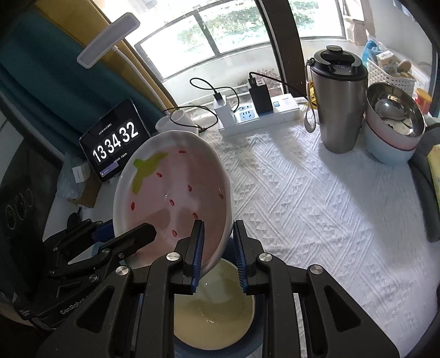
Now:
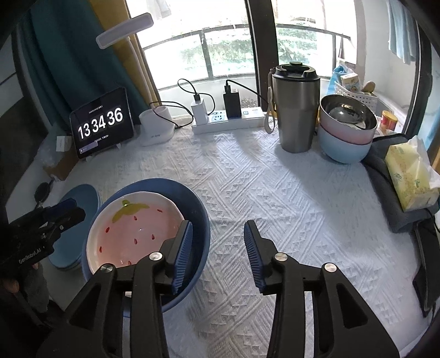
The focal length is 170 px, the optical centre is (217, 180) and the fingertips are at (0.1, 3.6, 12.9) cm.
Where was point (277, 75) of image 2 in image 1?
[318, 70]
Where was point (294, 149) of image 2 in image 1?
[339, 149]
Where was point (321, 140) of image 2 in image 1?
[367, 138]
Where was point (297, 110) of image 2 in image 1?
[345, 113]
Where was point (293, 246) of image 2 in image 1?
[344, 269]
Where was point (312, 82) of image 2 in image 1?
[361, 80]
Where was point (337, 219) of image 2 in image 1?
[385, 235]
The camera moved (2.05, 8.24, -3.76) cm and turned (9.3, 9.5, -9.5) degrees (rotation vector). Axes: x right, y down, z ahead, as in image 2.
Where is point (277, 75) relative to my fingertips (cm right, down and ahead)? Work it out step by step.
In image 1: (318, 70)
Lens distortion: large, but it mostly cancels out here
With the camera's turn undone = (318, 70) rotated by (-9.3, -9.5, 9.5) degrees = (289, 125)
Shift in y = 125 - 75 = 50 px
Pixels from centre = 125 - 180 = -55 px
Depth = (focal length * move down - pixels from centre * move ahead) / shift = (170 * 8.24 - (-55) * (-3.76)) / 50 = (1400.8 - 206.8) / 50 = 1194 / 50 = 23.9 cm
Right of the camera ~ 10.3 cm
Down from the camera ~ -17.9 cm
From the fingertips = (right, down, depth) - fingertips = (10.3, -17.9, 23.9) - (0.1, 3.6, 12.9) = (10.2, -21.5, 11.0) cm
Is that point where the fingertips would close? no
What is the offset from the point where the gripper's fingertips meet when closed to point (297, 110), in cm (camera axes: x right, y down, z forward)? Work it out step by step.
In image 1: (345, 113)
Lens distortion: large, but it mostly cancels out here
With the camera's turn undone = (345, 113) rotated by (-9.3, -9.5, 9.5) degrees = (307, 165)
Shift in y = 165 - 110 = 55 px
Pixels from centre = 165 - 180 = -15 px
Depth = (focal length * move down - pixels from centre * move ahead) / shift = (170 * 8.24 - (-15) * (-3.76)) / 55 = (1400.8 - 56.4) / 55 = 1344.4 / 55 = 24.4 cm
Right of the camera ~ 13.3 cm
Down from the camera ~ -11.6 cm
From the fingertips = (right, down, depth) - fingertips = (13.3, -11.6, 24.4) - (0.1, 3.6, 12.9) = (13.2, -15.2, 11.5) cm
Is that point where the fingertips would close? no
